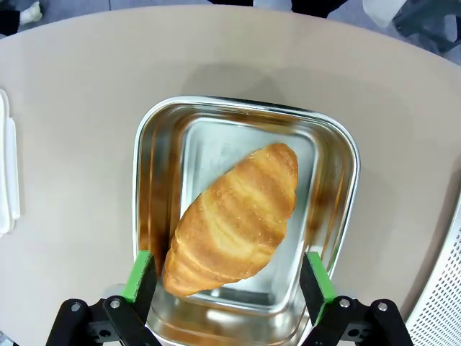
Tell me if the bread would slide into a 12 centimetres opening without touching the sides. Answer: yes
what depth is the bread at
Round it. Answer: Around 16 centimetres.
